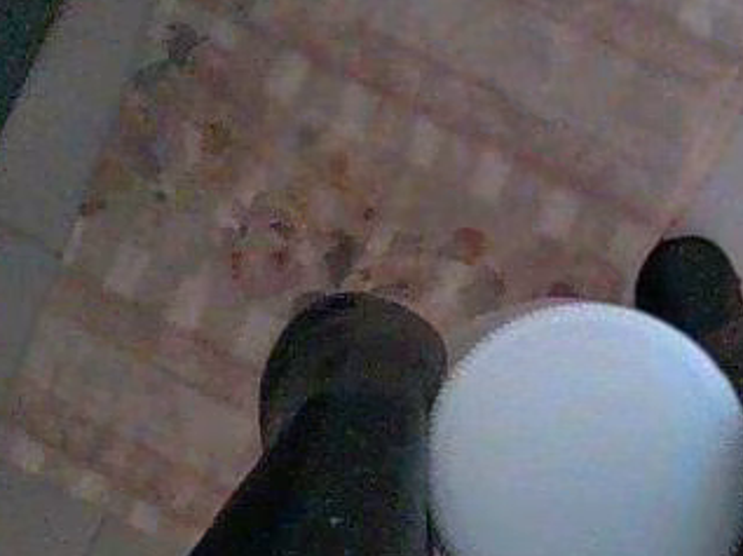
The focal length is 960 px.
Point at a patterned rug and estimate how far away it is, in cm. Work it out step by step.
Location: (476, 8)
Endpoints: (150, 33), (642, 259)
Size in the image = √((642 - 150)² + (259 - 33)²) = 541 px
Real size ≈ 37.2 cm
Depth = focal length × real size / size in the image = 960 × 37.2 / 541 = 66.0 cm
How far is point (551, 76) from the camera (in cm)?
64.0
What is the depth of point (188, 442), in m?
0.700
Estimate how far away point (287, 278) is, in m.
0.676
